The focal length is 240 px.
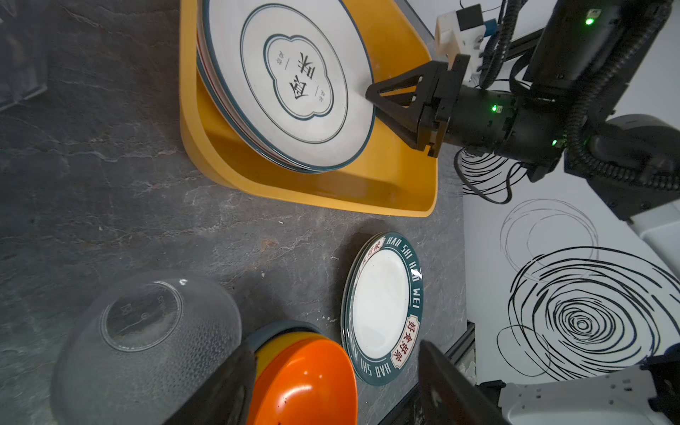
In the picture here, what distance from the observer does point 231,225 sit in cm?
21.7

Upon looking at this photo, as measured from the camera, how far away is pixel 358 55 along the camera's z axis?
11.30 inches

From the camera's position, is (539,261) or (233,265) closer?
(233,265)

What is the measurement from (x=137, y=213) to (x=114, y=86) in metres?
0.082

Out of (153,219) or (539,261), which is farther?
(539,261)

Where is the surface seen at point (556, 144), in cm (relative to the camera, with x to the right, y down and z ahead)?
(20.6, -6.3, 22.3)

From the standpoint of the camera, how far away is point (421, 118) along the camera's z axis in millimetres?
247

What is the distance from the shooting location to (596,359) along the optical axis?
547mm

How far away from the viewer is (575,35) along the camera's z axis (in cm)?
18.9

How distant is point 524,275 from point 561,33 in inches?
24.21

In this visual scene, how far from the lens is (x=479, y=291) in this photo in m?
0.705

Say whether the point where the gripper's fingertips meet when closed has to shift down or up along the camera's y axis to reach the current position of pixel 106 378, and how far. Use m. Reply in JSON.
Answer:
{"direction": "down", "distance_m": 0.046}

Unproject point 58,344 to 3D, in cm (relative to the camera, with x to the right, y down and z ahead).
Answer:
(-16.7, 7.2, 14.2)

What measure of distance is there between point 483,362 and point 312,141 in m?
0.806

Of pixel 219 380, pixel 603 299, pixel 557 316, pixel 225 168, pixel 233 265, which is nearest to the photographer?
pixel 219 380

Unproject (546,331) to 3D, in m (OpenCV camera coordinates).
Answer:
(0.535, 0.275, 0.605)

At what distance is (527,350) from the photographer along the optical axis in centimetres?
63.2

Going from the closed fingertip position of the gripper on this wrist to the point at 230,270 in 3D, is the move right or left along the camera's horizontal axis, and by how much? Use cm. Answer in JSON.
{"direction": "left", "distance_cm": 9.6}

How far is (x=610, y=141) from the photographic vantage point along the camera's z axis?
7.59 inches

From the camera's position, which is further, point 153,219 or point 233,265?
point 233,265

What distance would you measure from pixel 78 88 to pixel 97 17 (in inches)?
1.94

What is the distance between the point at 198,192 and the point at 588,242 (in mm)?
792

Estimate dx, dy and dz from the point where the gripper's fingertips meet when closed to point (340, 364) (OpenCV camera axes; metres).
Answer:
(0.004, 0.075, 0.122)

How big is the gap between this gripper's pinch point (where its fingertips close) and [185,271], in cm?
15.4

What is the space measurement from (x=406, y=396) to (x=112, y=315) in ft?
1.518

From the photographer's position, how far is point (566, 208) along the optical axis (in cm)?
58.1

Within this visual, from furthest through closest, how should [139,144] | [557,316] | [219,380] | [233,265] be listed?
[557,316]
[233,265]
[139,144]
[219,380]
